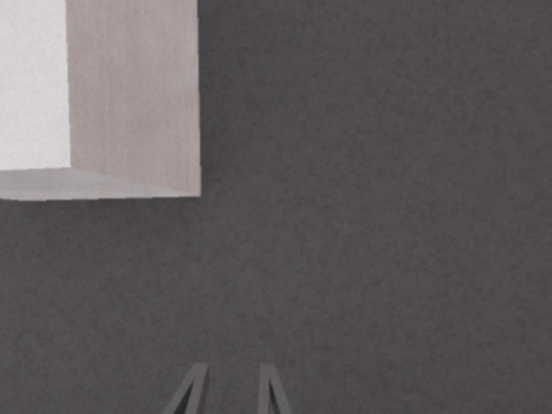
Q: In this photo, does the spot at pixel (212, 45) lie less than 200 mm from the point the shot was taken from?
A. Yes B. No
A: A. Yes
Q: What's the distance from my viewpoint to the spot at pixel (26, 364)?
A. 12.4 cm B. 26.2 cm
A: A. 12.4 cm
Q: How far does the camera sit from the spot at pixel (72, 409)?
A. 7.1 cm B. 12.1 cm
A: B. 12.1 cm
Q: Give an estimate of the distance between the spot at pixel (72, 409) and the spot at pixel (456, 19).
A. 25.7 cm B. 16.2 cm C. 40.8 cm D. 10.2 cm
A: B. 16.2 cm
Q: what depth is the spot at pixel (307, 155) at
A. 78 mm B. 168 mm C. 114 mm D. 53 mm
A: C. 114 mm
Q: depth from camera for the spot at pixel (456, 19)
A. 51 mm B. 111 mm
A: B. 111 mm
